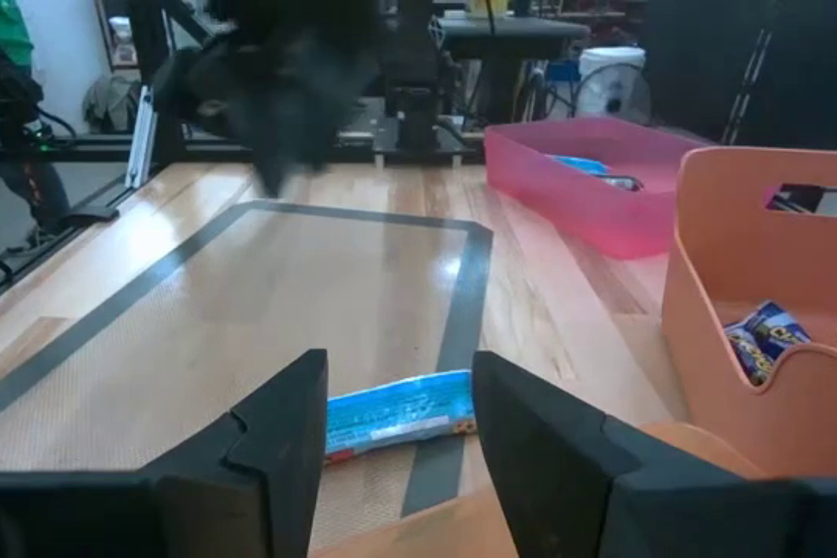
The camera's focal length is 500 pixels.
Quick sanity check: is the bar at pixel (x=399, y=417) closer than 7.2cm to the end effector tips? no
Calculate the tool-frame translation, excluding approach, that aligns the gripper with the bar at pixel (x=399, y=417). 1.4cm right, then 10.9cm down
